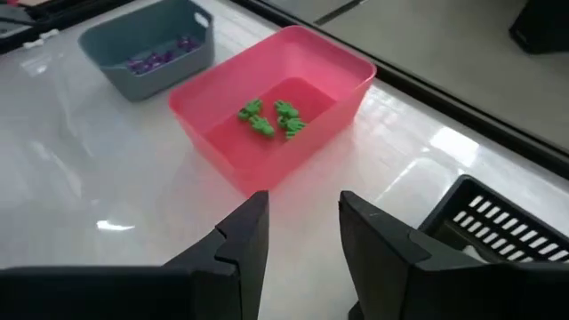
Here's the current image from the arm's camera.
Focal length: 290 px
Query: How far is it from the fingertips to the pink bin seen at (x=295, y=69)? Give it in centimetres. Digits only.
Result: 30.1
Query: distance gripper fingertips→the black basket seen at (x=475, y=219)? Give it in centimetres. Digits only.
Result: 20.7
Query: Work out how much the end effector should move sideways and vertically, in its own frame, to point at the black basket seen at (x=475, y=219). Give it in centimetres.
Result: right: 15.3, down: 7.9
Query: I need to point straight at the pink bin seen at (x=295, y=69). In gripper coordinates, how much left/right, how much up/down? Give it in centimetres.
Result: right: 0.5, up: 3.0
